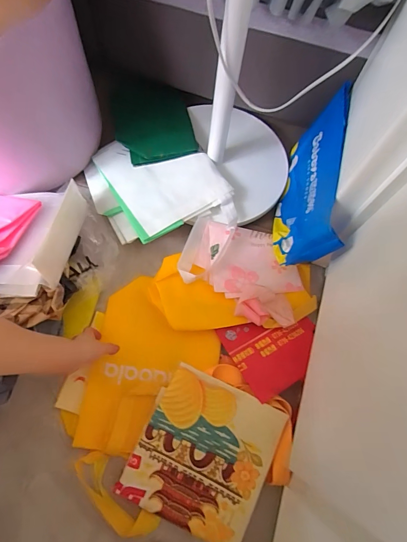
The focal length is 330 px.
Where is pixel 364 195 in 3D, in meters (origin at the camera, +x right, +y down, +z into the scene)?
(0.234, -0.110, 0.474)

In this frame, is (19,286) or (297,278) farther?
(297,278)

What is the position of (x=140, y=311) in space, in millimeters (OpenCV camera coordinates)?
(-121, 77, 627)

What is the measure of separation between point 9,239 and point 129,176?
27.1 cm

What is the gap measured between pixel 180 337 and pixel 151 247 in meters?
0.21

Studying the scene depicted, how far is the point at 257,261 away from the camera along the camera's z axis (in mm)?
670

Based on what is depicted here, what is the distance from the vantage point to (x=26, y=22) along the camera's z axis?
463 mm

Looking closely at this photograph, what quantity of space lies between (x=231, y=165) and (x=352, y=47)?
0.31m

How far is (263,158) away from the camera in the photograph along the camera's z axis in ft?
2.47

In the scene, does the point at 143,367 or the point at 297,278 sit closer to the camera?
the point at 143,367

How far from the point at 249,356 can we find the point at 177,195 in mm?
354

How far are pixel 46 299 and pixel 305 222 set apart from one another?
48.1 centimetres

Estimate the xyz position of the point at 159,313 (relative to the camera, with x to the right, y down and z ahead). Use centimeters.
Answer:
(-8.3, 8.1, 62.5)

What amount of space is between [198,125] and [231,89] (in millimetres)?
196

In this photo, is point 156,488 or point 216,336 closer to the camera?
point 156,488

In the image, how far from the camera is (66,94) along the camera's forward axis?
0.60 metres

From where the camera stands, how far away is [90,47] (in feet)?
2.58

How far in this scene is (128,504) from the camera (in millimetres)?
526

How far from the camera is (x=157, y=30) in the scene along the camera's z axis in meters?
0.68

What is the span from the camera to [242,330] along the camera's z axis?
63.4 cm

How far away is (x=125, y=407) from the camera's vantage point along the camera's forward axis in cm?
57.1
